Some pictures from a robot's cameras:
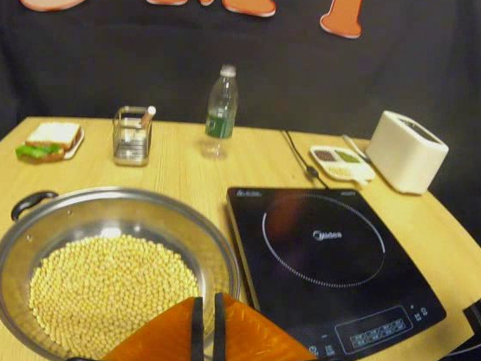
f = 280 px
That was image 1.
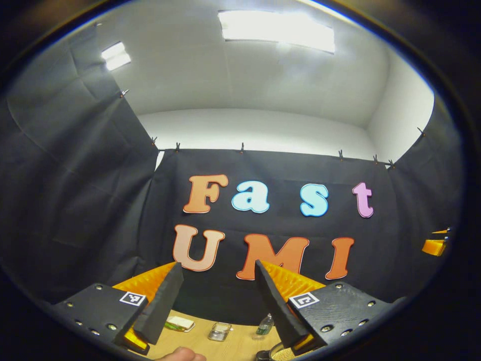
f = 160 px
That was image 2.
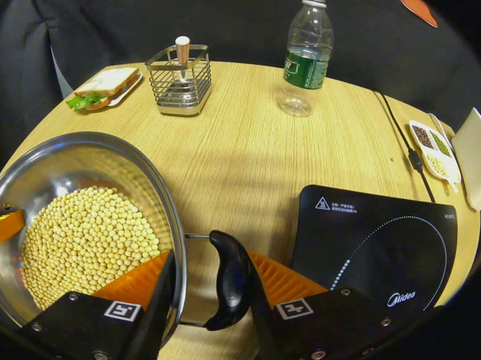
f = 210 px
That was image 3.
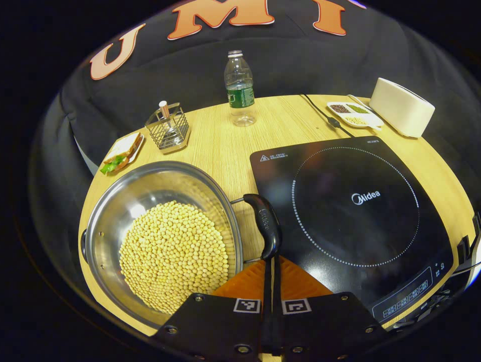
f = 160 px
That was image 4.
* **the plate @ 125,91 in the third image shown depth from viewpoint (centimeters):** 29.8
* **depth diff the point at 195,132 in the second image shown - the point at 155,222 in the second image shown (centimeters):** 61.6
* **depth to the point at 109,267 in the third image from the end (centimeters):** 53.6
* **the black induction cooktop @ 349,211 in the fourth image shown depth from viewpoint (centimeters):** 15.2
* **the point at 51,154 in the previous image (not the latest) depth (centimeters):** 14.6
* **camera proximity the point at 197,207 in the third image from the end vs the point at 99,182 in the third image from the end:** point at 99,182 in the third image from the end
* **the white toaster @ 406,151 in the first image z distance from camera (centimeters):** 58.0
